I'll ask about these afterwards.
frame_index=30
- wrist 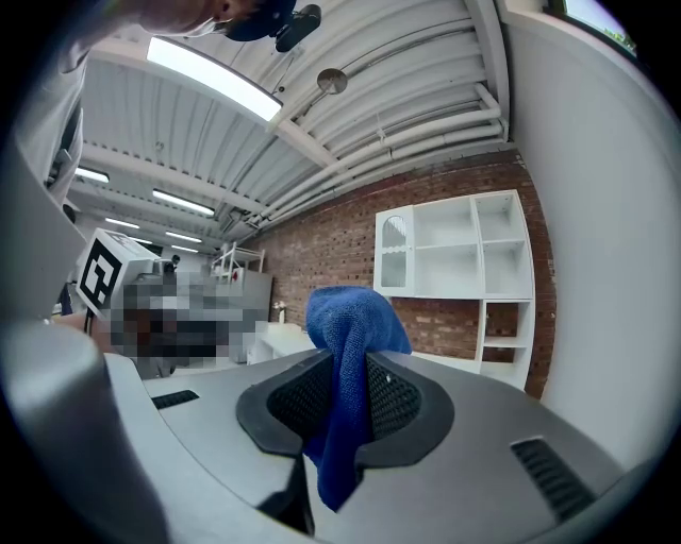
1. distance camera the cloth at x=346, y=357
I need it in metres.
0.096
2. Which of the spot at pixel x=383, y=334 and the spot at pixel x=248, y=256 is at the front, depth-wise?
spot at pixel x=383, y=334
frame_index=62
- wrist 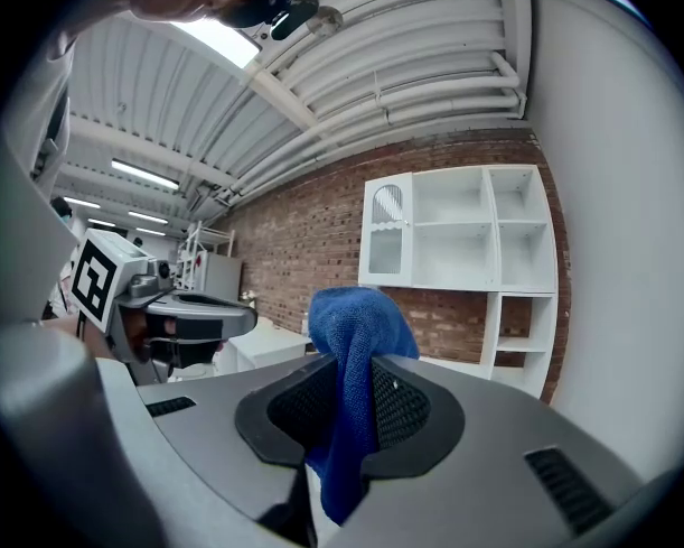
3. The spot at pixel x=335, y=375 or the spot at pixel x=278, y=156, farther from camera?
spot at pixel x=278, y=156
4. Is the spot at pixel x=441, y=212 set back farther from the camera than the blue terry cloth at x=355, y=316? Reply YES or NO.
YES
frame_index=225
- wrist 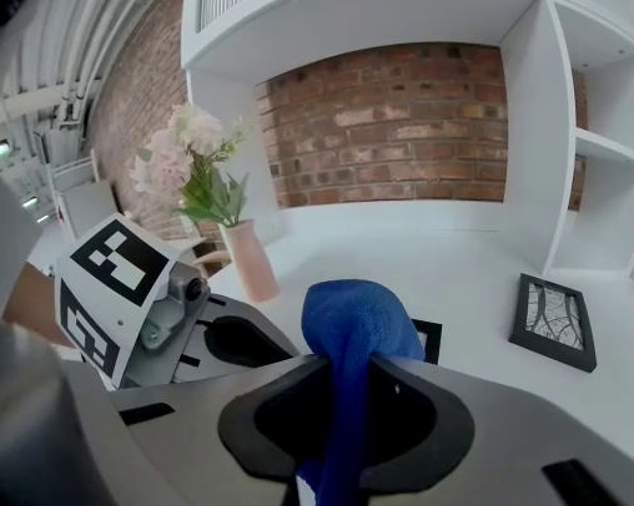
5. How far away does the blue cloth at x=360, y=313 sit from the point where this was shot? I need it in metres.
0.104
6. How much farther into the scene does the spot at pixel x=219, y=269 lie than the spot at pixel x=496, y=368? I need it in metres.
0.798
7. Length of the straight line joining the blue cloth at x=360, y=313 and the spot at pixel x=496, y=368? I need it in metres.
0.168
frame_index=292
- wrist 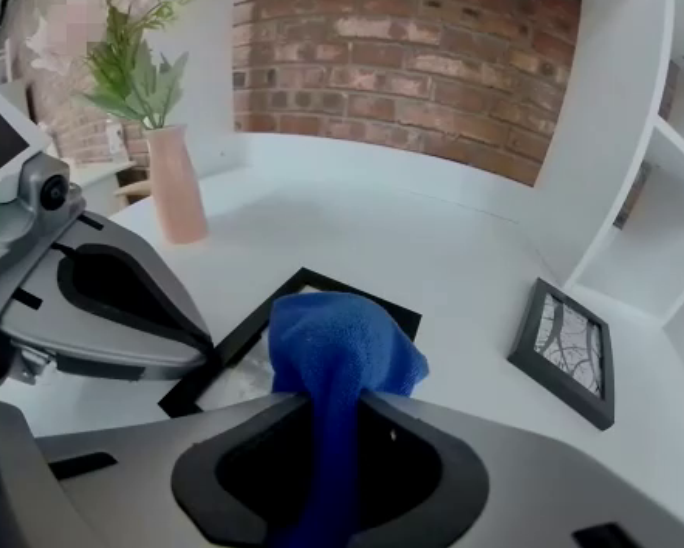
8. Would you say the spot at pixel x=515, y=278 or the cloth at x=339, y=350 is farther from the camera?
spot at pixel x=515, y=278
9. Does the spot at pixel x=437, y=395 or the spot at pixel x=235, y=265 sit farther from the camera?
spot at pixel x=235, y=265
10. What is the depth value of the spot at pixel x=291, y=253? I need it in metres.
0.252
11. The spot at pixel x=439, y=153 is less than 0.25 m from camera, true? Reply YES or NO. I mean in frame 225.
NO
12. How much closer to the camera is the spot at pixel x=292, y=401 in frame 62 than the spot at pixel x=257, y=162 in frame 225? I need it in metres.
0.496
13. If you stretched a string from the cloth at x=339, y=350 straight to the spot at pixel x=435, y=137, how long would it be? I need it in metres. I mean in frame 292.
0.538
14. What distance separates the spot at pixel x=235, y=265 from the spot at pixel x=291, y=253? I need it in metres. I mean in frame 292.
0.061
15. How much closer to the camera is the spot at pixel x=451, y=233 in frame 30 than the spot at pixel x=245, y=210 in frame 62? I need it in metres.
1.561
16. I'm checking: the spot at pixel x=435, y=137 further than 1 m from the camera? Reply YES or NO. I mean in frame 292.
NO
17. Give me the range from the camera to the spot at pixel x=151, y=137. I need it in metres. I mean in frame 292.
0.172
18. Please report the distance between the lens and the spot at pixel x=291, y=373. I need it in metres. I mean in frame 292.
0.113
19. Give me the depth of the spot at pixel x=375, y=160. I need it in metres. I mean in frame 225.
0.524
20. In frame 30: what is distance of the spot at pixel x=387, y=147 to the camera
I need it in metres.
1.158
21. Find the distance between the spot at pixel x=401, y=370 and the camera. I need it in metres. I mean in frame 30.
0.072
